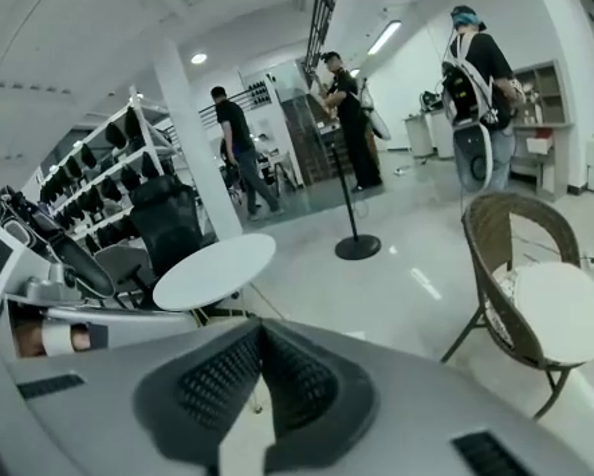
I need to know which is nearer the camera, the spot at pixel (333,305) or the spot at pixel (382,183).
spot at pixel (333,305)
Which of the spot at pixel (392,294) and the spot at pixel (345,204) is at the front, depth-wise?
spot at pixel (392,294)
In the actual world, the spot at pixel (333,305) is how far from the spot at pixel (382,183) in meters? Leave out the unit.
1.87
Give me the range from the camera to the spot at pixel (423,78). In meters, please. Leave out the unit.
2.76
Compare the depth of the spot at pixel (287,62) and the spot at pixel (94,211). Which is farther?
spot at pixel (287,62)
For the log: distance between the spot at pixel (392,294) and the spot at pixel (423,78) in meters? Leave out the unit.
3.90
Give the 3D distance separating the spot at pixel (345,204) and the spot at pixel (287,62). In meters, please. Leave out the unit.
7.32
